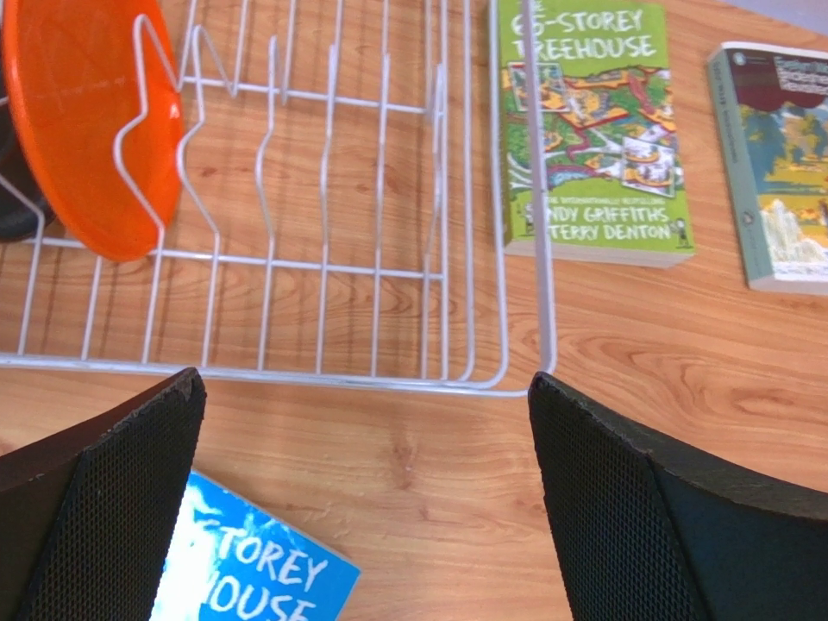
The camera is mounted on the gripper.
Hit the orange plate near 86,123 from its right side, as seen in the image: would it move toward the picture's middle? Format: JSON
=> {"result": "no"}
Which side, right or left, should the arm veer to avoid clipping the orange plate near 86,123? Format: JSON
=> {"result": "right"}
